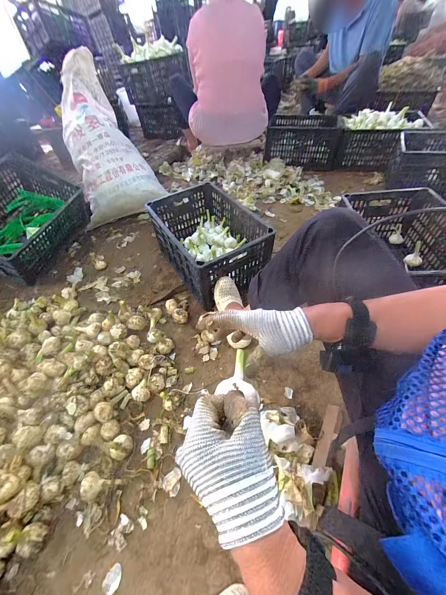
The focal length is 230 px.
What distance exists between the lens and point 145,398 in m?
0.626

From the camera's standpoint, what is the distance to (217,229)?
0.975m

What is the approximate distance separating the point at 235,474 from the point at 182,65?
6.607 feet

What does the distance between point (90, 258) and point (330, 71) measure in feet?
5.871

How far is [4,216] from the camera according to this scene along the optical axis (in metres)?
1.002

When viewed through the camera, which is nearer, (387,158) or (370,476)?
(370,476)

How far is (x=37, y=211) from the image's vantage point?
104.6 centimetres

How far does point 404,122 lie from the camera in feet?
3.950

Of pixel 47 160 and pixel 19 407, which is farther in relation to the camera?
pixel 47 160

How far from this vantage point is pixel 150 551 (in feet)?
1.469

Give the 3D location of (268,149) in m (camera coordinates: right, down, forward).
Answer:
(0.279, -0.917, 1.413)

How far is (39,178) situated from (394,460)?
1.412 metres

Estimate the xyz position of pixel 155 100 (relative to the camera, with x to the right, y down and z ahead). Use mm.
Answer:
(-442, -1291, 1502)

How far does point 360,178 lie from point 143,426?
5.190 feet

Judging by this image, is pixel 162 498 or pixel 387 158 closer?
pixel 162 498

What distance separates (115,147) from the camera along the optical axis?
1.035 meters

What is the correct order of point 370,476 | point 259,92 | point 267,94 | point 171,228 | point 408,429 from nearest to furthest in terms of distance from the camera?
point 408,429 < point 370,476 < point 171,228 < point 259,92 < point 267,94

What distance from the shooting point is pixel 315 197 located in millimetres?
1205

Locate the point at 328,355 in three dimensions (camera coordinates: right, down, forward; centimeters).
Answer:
(15.2, 8.3, 32.9)

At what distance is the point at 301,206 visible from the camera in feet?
3.900

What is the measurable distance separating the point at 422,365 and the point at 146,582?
23.74 inches

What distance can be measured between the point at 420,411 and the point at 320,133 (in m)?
1.561

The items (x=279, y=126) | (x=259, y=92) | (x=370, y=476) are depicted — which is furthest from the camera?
(x=279, y=126)
